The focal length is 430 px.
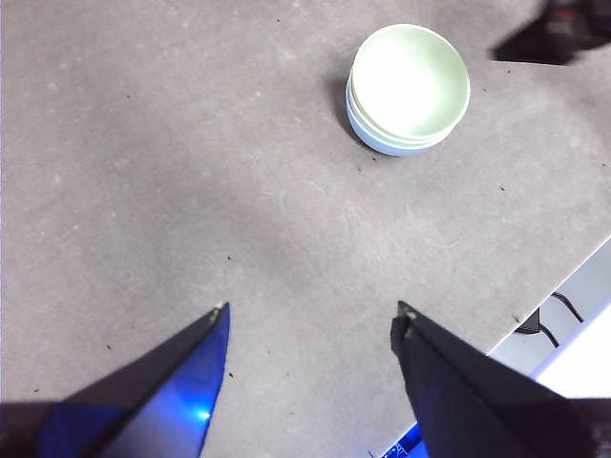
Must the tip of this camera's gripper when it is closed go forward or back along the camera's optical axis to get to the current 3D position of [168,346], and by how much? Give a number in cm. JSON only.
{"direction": "back", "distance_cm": 3.3}

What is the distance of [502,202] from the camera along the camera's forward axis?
549 mm

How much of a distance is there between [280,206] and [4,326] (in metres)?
0.307

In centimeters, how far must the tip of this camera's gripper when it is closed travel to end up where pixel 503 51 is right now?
32.7

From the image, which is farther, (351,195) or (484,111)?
(484,111)

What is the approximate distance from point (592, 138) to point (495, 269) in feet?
0.837

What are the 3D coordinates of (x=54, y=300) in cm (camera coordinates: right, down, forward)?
(-26.5, 7.3, 44.8)

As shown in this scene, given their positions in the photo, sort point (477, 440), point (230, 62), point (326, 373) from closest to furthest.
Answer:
point (477, 440), point (326, 373), point (230, 62)

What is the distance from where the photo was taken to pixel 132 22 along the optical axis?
57.8 centimetres

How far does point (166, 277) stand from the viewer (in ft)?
1.536

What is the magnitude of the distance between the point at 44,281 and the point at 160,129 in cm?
21.4

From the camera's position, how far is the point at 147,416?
0.263 feet

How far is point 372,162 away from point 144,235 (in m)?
0.284

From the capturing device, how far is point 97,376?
1.407 feet

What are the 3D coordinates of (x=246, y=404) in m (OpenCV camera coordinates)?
(-0.066, 0.175, 0.435)

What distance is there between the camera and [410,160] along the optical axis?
21.77 inches

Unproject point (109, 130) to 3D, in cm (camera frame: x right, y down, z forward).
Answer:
(-24.3, -11.9, 52.1)

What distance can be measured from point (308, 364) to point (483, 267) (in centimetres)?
23.6

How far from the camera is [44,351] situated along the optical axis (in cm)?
43.1

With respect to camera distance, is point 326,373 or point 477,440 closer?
point 477,440

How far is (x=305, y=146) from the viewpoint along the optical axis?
0.542 meters

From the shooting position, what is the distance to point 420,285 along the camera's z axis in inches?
19.64

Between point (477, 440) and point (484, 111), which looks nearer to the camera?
point (477, 440)

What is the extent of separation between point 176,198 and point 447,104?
34.2 centimetres

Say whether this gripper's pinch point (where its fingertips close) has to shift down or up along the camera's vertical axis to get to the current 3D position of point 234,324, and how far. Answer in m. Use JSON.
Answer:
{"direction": "down", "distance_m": 0.074}

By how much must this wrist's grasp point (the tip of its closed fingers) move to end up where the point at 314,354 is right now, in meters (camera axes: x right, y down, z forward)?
(0.002, 0.105, 0.326)

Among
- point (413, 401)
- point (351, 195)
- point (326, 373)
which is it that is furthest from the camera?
point (351, 195)
